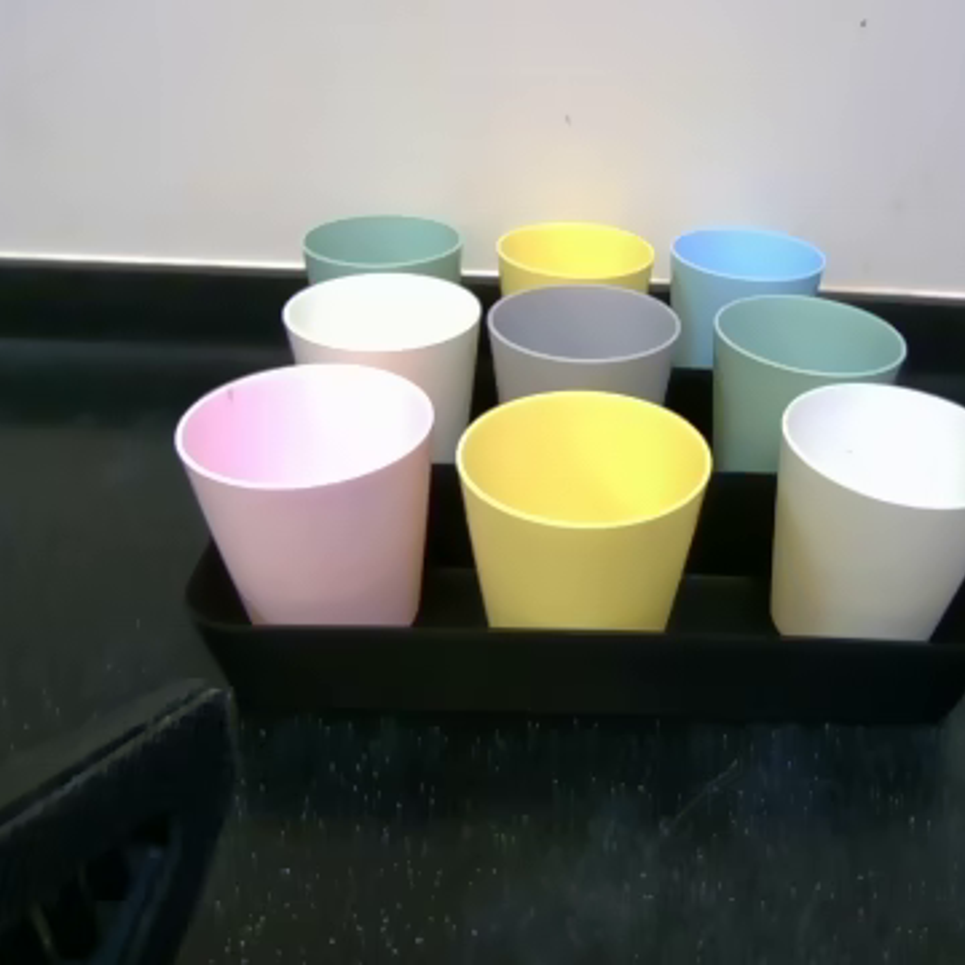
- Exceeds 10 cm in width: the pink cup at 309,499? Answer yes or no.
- no
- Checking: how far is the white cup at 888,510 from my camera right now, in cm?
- 24.4 cm
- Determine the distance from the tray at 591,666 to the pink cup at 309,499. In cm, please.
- 9.6 cm
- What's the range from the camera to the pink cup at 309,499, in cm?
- 23.6 cm
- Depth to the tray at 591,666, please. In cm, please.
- 26.3 cm
